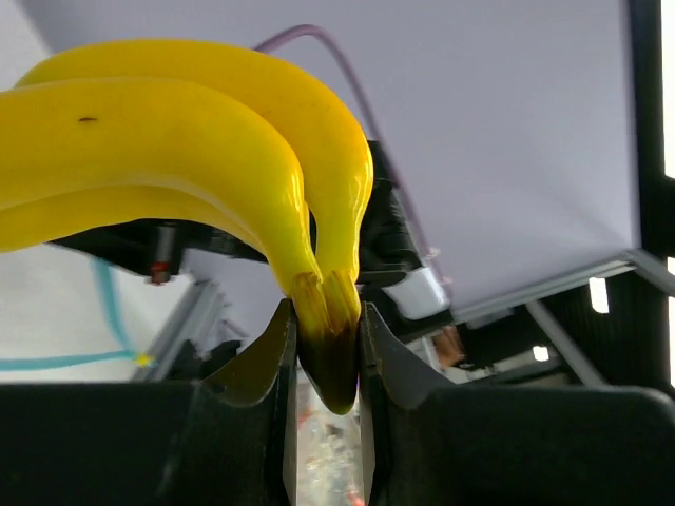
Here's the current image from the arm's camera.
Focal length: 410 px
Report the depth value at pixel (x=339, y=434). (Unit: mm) 1057 millimeters
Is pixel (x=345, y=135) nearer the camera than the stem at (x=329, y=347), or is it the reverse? the stem at (x=329, y=347)
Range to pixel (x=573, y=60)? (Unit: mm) 738 millimeters
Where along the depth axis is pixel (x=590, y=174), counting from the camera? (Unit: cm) 83 centimeters
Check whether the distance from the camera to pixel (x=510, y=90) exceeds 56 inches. no
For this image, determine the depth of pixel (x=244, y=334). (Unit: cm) 100 centimeters
